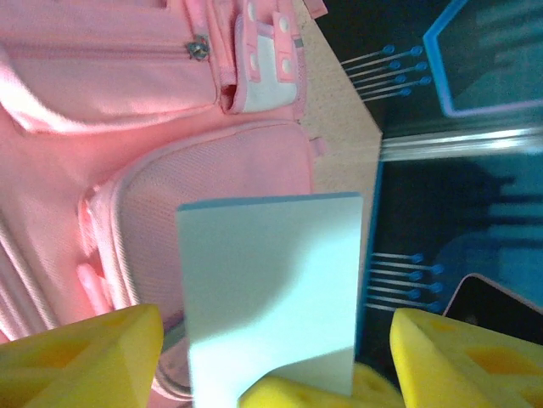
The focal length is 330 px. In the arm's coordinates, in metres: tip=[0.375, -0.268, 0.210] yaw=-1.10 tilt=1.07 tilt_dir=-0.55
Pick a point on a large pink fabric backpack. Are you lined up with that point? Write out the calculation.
Large pink fabric backpack: at (127, 59)
Going straight down, the gripper lands at: (262, 321)
Error right in the image ~ 0.011 m (measured parallel to the ground, though from here the point appears left of the landing spot)
Error up in the image ~ 0.100 m
Image right, in the arm's axes = (cos(yaw), sin(yaw)) = (cos(-1.10), sin(-1.10)) = (0.454, -0.891)
Image up, in the arm's axes = (-sin(yaw), cos(yaw)) = (0.891, 0.454)
Move = error right * image right + error up * image up = 0.011 * (0.454, -0.891) + 0.100 * (0.891, 0.454) = (0.094, 0.036) m
Target = tip + move = (0.375, -0.268) + (0.094, 0.036) = (0.469, -0.232) m
Distance to move = sqrt(0.094**2 + 0.036**2) = 0.101 m
Lined up (within 0.02 m)? 0.101 >= 0.02, so no
